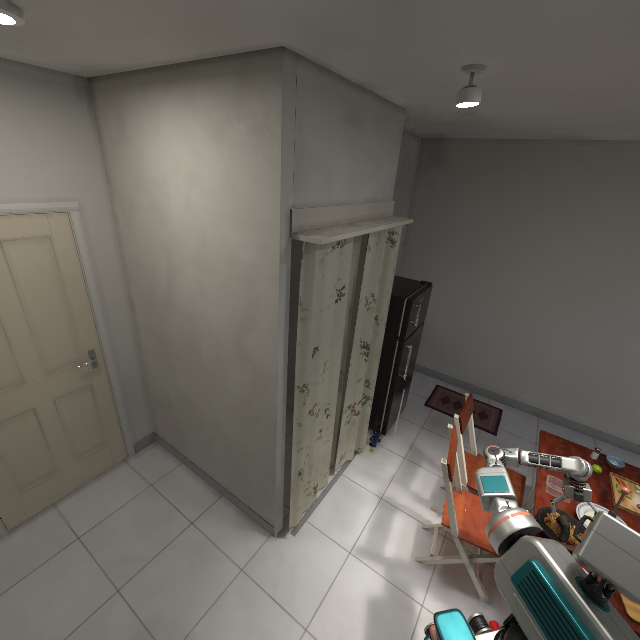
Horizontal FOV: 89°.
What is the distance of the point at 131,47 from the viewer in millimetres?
1261

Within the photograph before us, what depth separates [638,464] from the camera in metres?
3.080

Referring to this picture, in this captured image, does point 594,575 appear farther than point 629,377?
No

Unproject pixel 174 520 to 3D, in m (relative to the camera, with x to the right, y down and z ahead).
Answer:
(-1.031, 1.420, 2.305)

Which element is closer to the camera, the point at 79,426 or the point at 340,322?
the point at 340,322

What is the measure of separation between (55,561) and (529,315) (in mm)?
4322

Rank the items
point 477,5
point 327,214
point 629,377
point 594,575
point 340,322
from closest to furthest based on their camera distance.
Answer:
point 477,5 < point 594,575 < point 327,214 < point 340,322 < point 629,377

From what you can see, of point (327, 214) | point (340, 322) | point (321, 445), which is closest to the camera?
point (327, 214)

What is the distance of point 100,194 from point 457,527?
2.956 m

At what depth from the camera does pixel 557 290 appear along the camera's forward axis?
3157 millimetres

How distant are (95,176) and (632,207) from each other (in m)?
4.018

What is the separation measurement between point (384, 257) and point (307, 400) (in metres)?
1.071

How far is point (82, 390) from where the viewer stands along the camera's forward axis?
230.3 cm

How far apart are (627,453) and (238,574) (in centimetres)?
373.1

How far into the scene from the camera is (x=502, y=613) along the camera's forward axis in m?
1.939

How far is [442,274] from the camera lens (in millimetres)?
3724

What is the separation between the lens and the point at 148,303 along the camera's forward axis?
2.232 metres

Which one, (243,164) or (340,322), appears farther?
(340,322)

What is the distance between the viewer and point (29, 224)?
1.802 metres

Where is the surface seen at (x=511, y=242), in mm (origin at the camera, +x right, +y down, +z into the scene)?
(1911, -773, 3248)

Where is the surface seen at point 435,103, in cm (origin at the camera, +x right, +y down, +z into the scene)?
(64.5, -120.9, 181.7)

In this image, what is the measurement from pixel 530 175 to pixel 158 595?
13.992 feet

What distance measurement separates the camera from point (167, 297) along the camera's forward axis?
206.8cm
